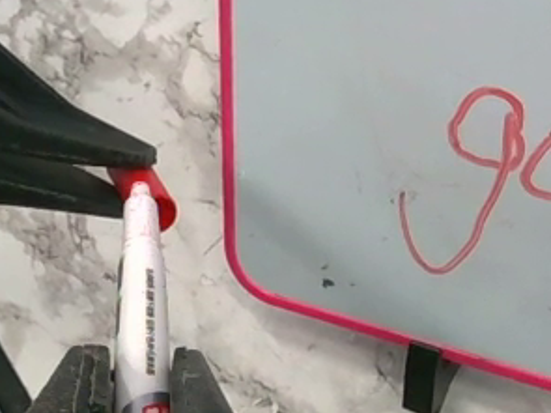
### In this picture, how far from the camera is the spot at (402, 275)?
Approx. 336 millimeters.

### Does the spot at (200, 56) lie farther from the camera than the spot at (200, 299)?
Yes.

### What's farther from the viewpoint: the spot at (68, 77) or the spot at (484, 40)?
The spot at (68, 77).

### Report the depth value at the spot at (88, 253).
Approx. 462 millimeters.

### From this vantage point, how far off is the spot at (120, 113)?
Approx. 515 millimeters.

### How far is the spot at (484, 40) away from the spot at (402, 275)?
Approx. 98 millimeters.

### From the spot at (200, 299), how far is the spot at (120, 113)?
Approx. 155 millimeters.

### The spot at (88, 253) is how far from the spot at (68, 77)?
Approx. 148 millimeters.

